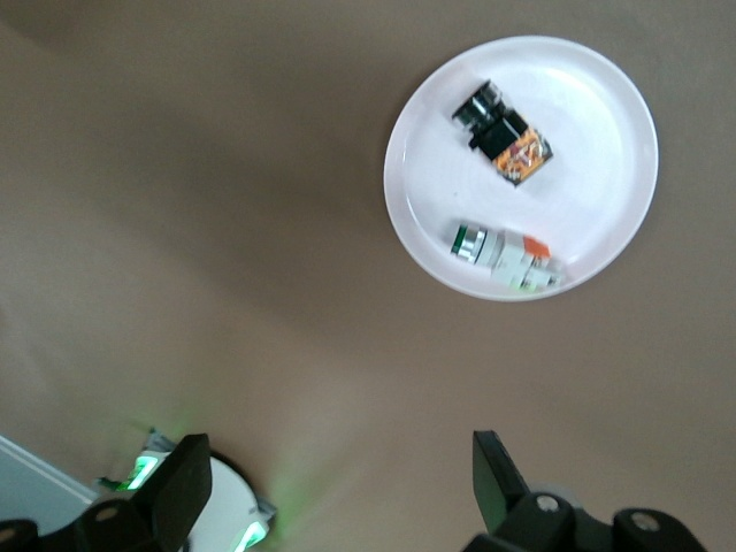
Prompt: I'm wondering how far pixel (476, 60) is from the switch near (503, 136).
[1] 4.4 inches
[2] 9.1 inches
[3] 1.0 inches
[4] 2.1 inches
Response: [4] 2.1 inches

Prompt: What depth would a depth sensor at the camera report for pixel (476, 60)?
[1] 19.7 inches
[2] 11.6 inches
[3] 33.6 inches
Response: [2] 11.6 inches

Prompt: So how far away from us is the switch near (503, 136) in this picture?
[1] 3.3 inches
[2] 7.6 inches
[3] 5.0 inches
[4] 11.4 inches
Response: [4] 11.4 inches

Prompt: I need to know if pixel (227, 419) is closer than 9 inches to the camera.
[1] Yes
[2] No
Response: [2] No

